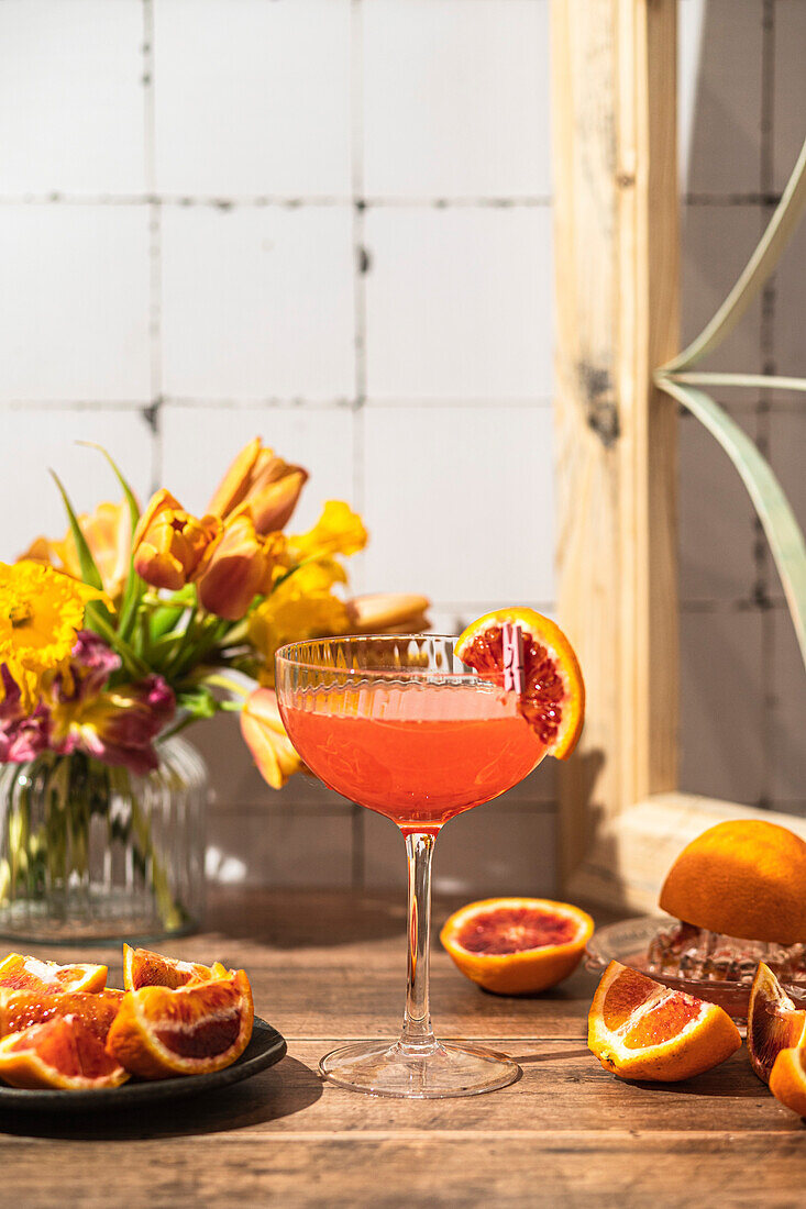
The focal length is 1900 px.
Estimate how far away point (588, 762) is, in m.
0.942
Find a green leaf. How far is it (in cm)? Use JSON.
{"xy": [758, 492], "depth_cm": 89.1}
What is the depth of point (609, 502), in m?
0.928
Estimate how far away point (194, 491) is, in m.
0.976
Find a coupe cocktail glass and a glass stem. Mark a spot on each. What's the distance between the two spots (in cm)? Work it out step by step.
Coupe cocktail glass: at (418, 784), depth ≈ 68.0 cm
Glass stem: at (419, 945), depth ≈ 68.9 cm
Offset in the image plane ≈ 6.0 cm
Depth offset = 68.9 − 68.0 = 0.9 cm
Total distance = √(offset in the image plane² + depth offset²) = √(6.0² + 0.9²) = 6.1 cm
